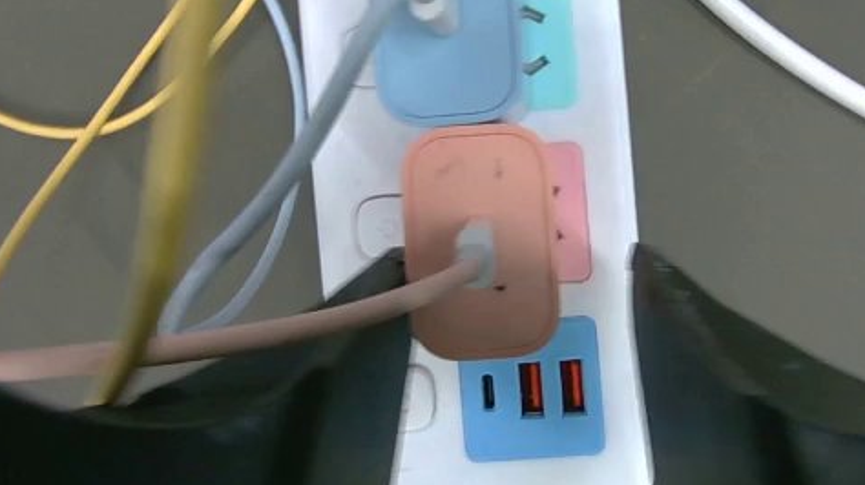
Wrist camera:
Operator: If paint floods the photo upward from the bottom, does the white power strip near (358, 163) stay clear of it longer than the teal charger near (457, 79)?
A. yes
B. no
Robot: B. no
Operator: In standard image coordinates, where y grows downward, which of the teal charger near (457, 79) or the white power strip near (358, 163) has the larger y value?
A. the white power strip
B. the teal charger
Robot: A. the white power strip
